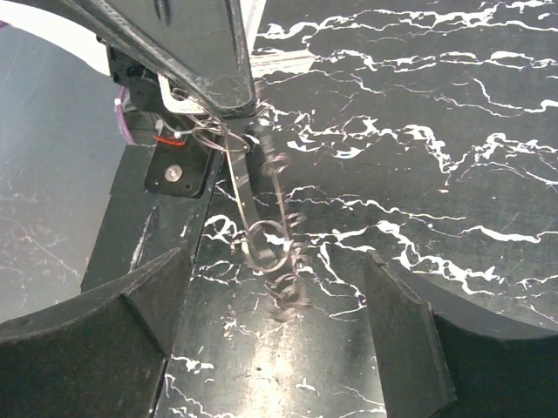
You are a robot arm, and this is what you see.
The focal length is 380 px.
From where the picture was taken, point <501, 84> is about 37 centimetres away.
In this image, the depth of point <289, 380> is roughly 33 centimetres.
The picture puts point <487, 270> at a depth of 32 centimetres.
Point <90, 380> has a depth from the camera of 8 centimetres.
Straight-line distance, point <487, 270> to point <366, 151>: 16 centimetres.
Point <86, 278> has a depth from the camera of 41 centimetres.
